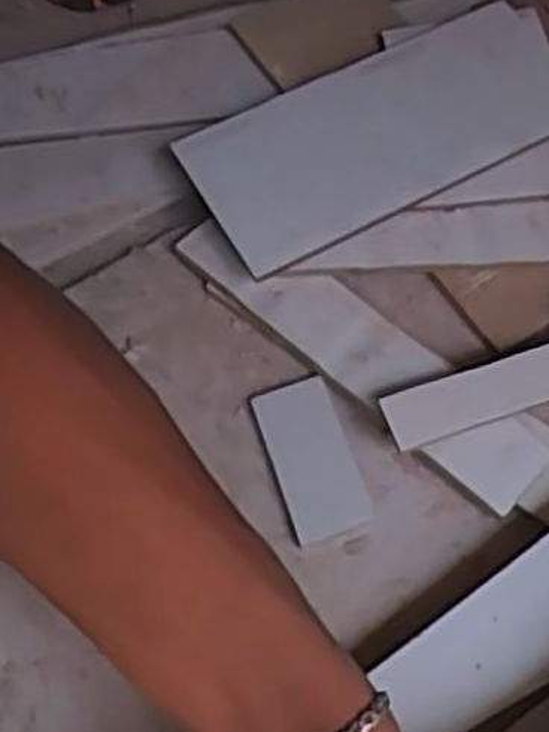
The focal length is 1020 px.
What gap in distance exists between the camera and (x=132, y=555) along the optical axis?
0.349 m

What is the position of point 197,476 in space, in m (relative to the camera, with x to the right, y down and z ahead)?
(-0.026, 0.038, 0.370)

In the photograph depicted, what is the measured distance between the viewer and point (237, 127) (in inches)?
24.58

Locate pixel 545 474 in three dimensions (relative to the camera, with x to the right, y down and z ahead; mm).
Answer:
(144, 57, 539)

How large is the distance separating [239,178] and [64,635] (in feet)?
0.865

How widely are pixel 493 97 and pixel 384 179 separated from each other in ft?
0.287

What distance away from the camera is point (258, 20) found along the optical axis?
2.250ft

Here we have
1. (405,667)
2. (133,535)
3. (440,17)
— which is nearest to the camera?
(133,535)

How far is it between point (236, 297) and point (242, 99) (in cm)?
13.9

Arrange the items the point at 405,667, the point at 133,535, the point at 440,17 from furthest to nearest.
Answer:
the point at 440,17
the point at 405,667
the point at 133,535

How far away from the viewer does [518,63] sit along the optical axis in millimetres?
617

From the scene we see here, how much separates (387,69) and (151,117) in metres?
0.157

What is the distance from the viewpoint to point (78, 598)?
36.3 cm

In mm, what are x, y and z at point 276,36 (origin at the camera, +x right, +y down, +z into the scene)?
(1, -221, 670)

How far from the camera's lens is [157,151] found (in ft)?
2.140

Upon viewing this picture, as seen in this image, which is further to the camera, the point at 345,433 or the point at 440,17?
the point at 440,17

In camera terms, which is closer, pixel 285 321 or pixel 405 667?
pixel 405 667

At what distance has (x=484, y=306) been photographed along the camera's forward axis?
591 mm

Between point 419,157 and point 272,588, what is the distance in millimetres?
318

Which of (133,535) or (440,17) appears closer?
(133,535)

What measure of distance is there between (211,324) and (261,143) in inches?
4.44

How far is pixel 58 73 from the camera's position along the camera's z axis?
680mm

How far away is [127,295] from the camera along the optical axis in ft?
2.036
